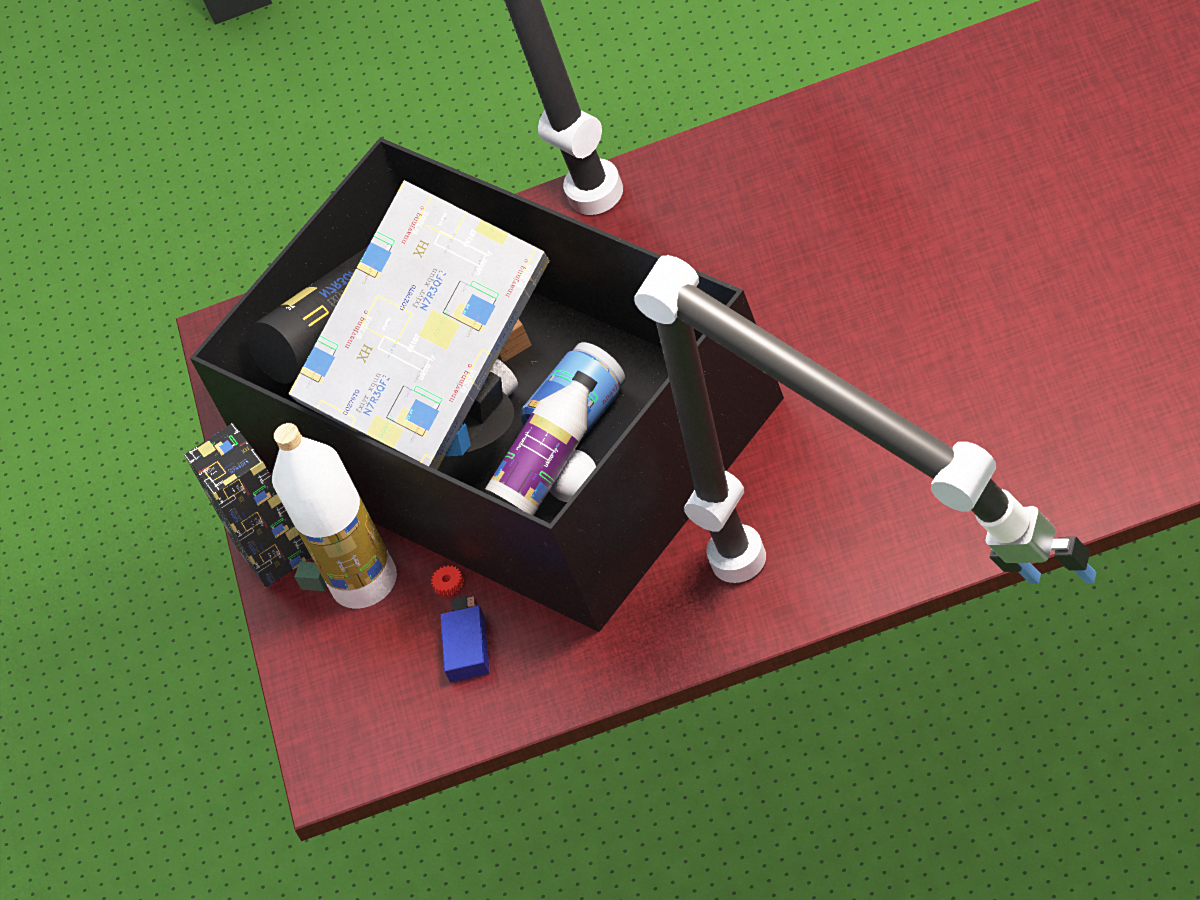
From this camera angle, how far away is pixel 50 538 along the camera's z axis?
6829mm

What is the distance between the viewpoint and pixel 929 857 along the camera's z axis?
603.9 cm

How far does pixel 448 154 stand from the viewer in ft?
23.309

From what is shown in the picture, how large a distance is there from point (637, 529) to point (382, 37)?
87.30 inches

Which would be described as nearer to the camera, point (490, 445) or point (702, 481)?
point (702, 481)

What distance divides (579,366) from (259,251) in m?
1.733

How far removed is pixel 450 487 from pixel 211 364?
400 mm

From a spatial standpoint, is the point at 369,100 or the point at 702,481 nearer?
the point at 702,481

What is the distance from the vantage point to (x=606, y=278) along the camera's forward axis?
17.998 feet

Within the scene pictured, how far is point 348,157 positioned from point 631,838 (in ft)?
4.918

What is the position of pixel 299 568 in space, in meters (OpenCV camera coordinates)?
(-0.380, 0.150, 5.450)

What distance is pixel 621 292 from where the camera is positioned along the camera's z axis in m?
5.490

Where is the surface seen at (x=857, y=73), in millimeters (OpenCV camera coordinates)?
(343, -502, 5746)

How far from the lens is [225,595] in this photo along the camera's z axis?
6663 mm

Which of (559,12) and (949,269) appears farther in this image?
(559,12)

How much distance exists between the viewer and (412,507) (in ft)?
17.613

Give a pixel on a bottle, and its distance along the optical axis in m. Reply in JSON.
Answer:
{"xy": [543, 446], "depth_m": 5.323}

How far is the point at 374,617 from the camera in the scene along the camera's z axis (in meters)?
5.407
